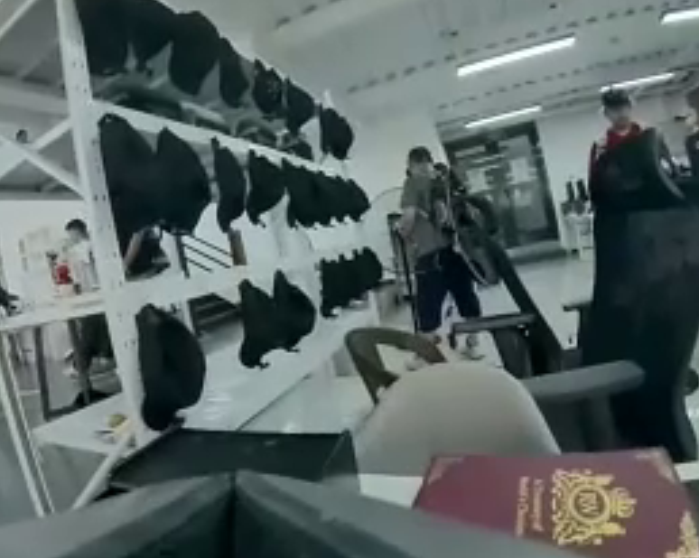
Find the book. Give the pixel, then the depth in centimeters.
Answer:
[573, 505], 29.6 centimeters

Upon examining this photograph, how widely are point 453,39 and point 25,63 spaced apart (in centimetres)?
397.6

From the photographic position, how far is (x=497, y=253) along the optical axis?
134.8 centimetres

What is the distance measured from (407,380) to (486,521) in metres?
0.465

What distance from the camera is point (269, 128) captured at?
1.788 metres

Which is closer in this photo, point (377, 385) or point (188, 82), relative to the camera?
point (188, 82)

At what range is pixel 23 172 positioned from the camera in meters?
0.875

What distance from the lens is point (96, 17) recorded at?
67.6cm

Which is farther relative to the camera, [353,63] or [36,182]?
[353,63]

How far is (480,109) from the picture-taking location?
4.990m

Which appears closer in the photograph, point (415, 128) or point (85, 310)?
point (85, 310)

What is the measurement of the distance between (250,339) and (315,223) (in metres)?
0.794

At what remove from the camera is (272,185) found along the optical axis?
130.4cm

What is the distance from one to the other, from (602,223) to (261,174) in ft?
3.281

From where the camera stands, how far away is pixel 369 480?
0.457 meters

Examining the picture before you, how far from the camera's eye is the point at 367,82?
4564mm

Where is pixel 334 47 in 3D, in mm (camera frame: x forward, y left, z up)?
(3499, 53, 2109)

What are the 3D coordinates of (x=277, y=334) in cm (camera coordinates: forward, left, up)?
(113.9, 19.8, -15.8)
